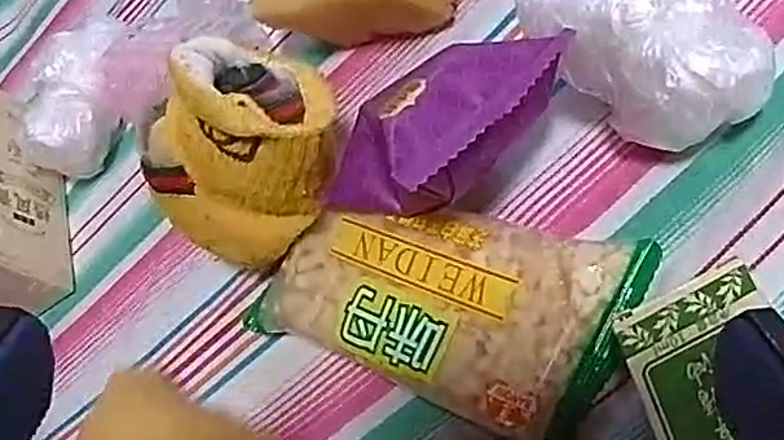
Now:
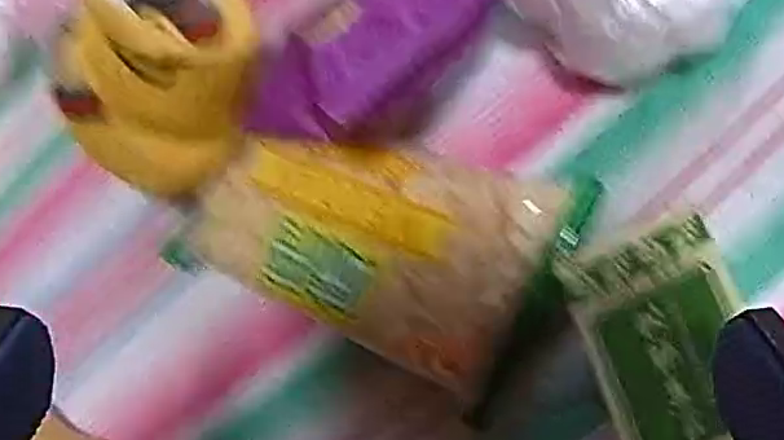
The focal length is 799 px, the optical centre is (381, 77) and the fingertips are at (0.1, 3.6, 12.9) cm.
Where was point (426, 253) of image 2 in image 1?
[494, 313]
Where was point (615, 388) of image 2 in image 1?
[668, 435]
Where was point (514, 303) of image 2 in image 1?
[575, 358]
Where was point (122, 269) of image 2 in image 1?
[204, 334]
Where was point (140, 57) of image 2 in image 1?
[223, 132]
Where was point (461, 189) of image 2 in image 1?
[527, 254]
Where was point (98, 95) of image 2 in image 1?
[186, 171]
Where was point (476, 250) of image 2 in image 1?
[541, 310]
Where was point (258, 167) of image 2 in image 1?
[335, 237]
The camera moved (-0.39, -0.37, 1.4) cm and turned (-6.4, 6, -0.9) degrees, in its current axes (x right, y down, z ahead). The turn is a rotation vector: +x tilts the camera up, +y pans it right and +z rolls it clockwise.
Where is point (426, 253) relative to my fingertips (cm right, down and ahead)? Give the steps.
Same point in image 1: (494, 313)
Lens distortion: too large to triangulate
Estimated depth ≈ 17.4 cm
Right of the camera = (x − centre x) × depth / focal length = (426 − 381) × 17.4 / 799 = 1.0 cm
Down from the camera = (y − centre y) × depth / focal length = (253 − 77) × 17.4 / 799 = 3.8 cm
From the fingertips = (right, down, depth) − fingertips = (1.0, 3.8, 17.4) − (0.1, 3.6, 12.9) = (0.9, 0.2, 4.5) cm
Between the fingers? no
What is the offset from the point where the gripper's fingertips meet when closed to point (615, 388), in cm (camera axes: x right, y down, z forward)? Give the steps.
Same point in image 1: (668, 435)
Lens distortion: too large to triangulate
Estimated depth ≈ 13.4 cm
Right of the camera ≈ 4.3 cm
Down from the camera ≈ 5.7 cm
From the fingertips = (right, down, depth) − fingertips = (4.3, 5.7, 13.4) − (0.1, 3.6, 12.9) = (4.2, 2.1, 0.5) cm
Between the fingers? no
